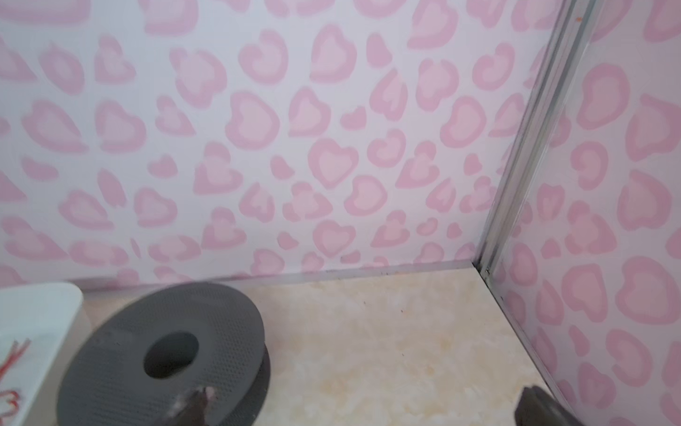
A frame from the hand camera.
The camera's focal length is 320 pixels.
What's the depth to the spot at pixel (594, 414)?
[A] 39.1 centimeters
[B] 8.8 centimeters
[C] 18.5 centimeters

A

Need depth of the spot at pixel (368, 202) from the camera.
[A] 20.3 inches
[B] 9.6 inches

A

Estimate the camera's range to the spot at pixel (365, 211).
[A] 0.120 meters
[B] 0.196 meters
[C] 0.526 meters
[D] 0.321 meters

C

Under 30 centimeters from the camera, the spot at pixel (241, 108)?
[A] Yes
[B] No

B

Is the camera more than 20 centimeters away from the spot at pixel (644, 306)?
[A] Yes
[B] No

A

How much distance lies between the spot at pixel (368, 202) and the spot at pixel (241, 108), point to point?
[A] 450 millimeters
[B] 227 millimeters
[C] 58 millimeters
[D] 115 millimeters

B

